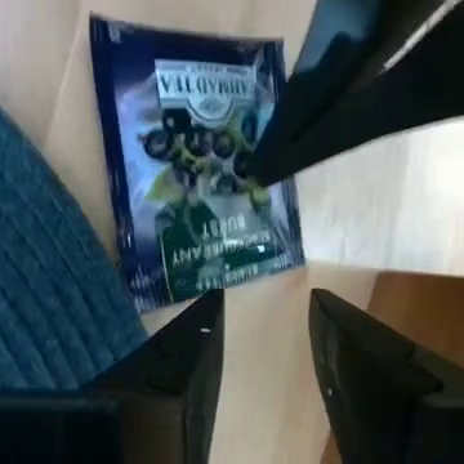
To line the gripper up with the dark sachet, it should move 2.0 cm left and 5.5 cm up.
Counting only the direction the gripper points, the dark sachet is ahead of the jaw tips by 3.4 cm.
